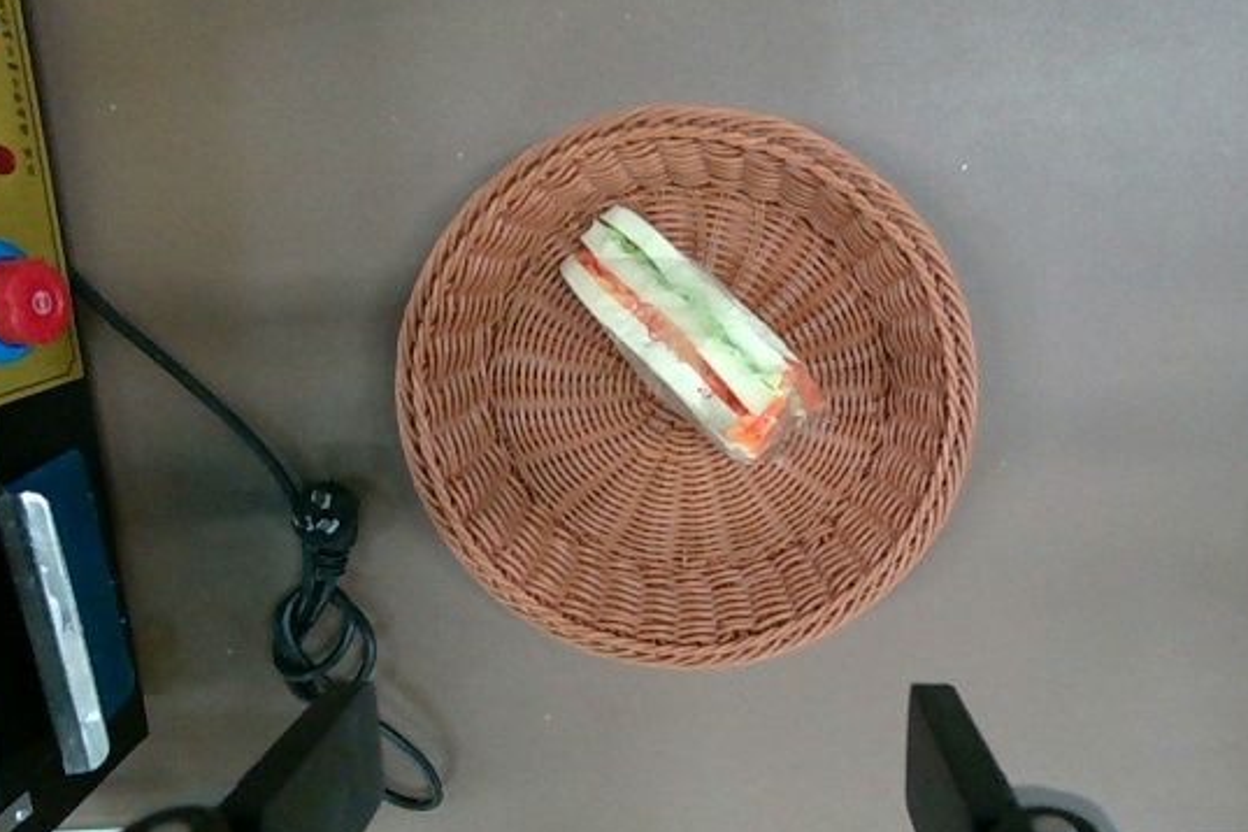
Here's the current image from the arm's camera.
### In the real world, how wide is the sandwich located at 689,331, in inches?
I'd say 2.0 in.

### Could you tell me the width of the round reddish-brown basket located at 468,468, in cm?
The round reddish-brown basket located at 468,468: about 29.0 cm.

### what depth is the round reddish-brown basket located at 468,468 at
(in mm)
Roughly 486 mm.

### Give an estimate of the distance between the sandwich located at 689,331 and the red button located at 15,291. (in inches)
Roughly 12.0 in.

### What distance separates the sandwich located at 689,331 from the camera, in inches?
15.8 in or so.

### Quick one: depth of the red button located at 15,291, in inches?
It's roughly 15.9 in from the lens.

